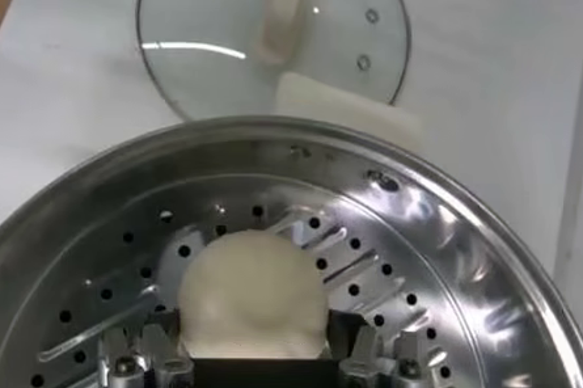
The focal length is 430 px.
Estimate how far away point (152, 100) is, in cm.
41.7
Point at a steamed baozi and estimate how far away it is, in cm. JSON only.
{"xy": [248, 295], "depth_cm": 22.5}
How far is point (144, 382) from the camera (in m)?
0.15
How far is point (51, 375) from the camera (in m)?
0.23
